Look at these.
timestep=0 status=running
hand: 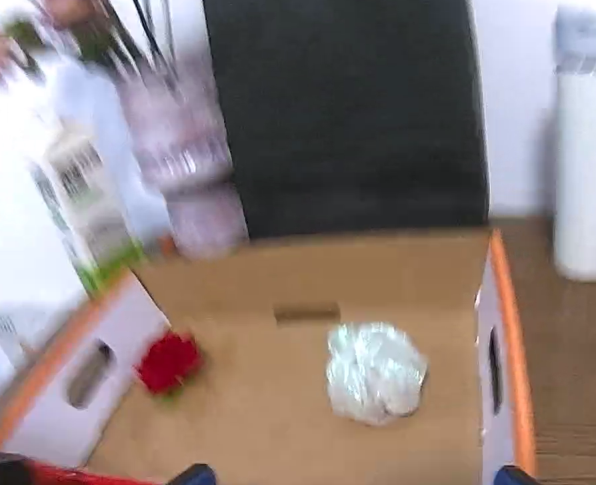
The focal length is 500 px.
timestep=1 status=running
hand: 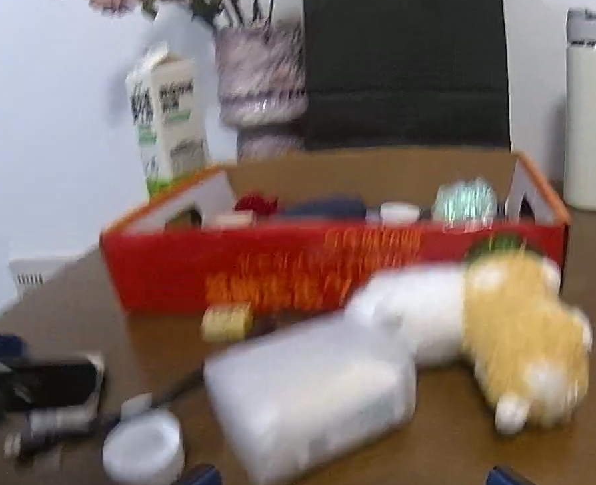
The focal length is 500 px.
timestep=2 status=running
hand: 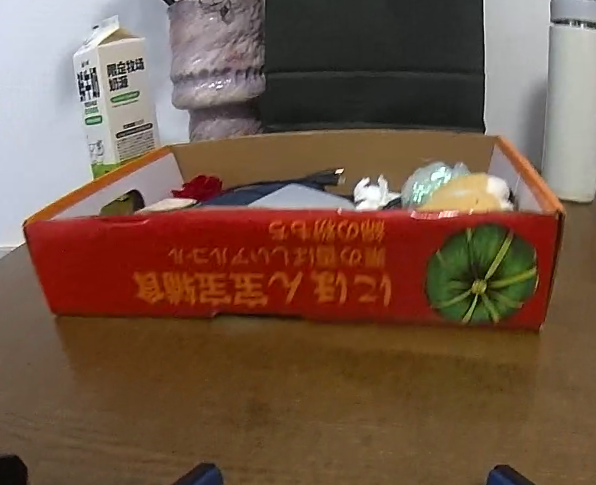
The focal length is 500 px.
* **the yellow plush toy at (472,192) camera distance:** 282 mm.
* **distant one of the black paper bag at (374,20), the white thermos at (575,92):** The black paper bag.
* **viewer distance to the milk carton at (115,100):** 557 mm.
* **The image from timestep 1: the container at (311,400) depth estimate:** 195 mm.
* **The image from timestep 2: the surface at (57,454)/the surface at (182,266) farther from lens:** The surface at (182,266).
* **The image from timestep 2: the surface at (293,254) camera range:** 258 mm.
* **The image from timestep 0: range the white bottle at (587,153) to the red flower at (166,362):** 378 mm.
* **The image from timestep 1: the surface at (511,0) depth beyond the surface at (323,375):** 366 mm.
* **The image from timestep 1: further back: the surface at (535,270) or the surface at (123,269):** The surface at (123,269).
